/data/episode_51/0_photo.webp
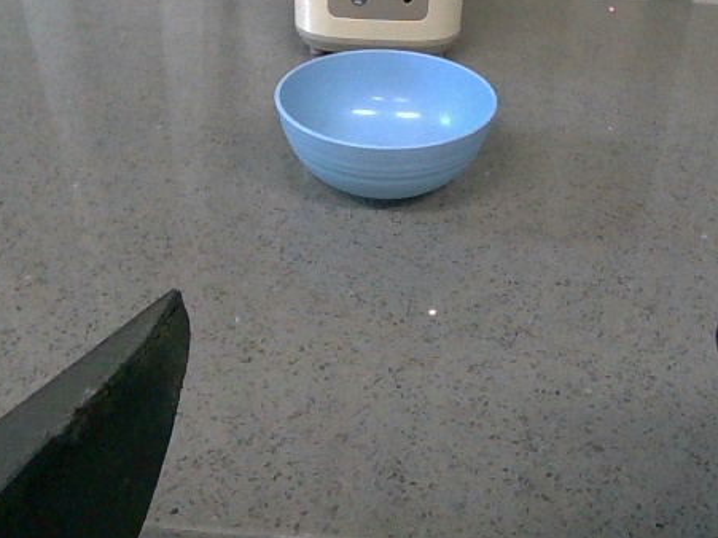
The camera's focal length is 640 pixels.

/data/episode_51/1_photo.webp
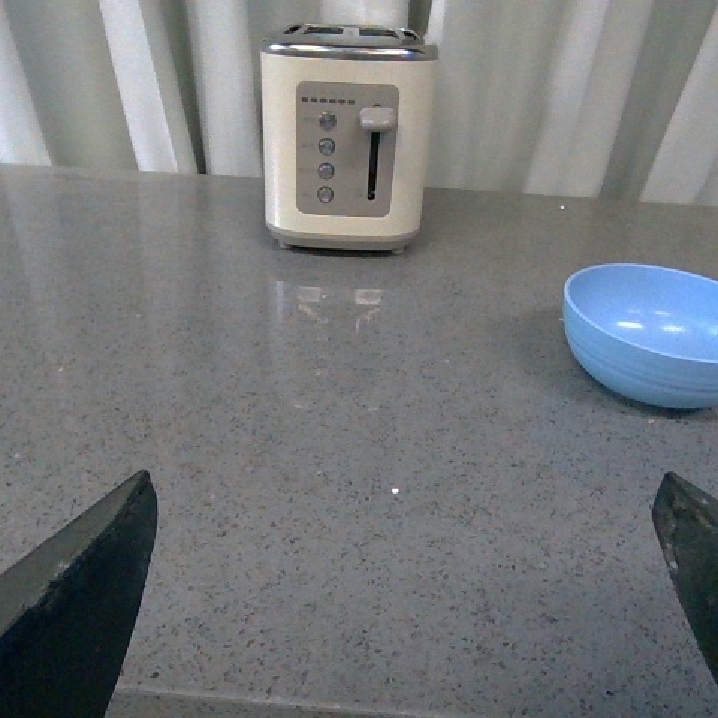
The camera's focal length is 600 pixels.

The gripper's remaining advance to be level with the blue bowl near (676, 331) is 30.5 cm.
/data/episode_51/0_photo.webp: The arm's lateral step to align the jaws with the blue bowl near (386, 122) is 1.0 cm to the left.
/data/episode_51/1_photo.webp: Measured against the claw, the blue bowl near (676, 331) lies right.
